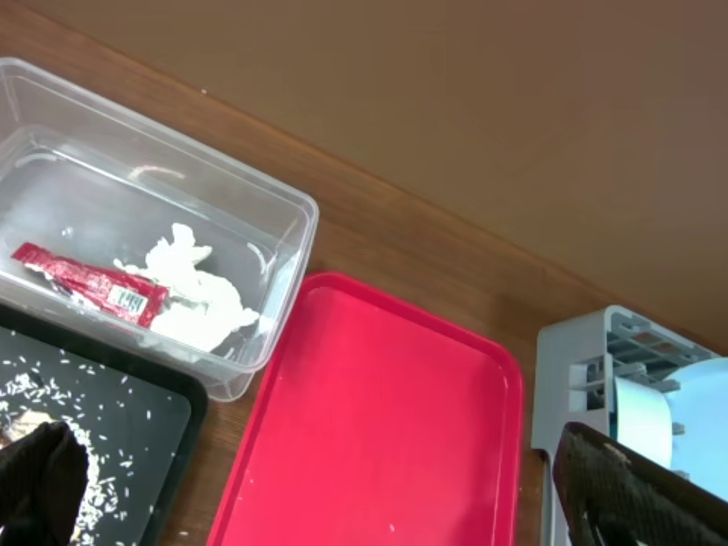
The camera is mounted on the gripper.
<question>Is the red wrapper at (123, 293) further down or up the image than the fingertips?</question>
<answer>up</answer>
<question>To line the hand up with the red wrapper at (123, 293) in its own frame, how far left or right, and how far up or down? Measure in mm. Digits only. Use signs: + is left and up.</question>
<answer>[+178, -139]</answer>
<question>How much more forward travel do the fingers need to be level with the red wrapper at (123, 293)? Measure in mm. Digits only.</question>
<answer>319</answer>
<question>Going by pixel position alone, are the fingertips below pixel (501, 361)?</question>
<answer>yes</answer>
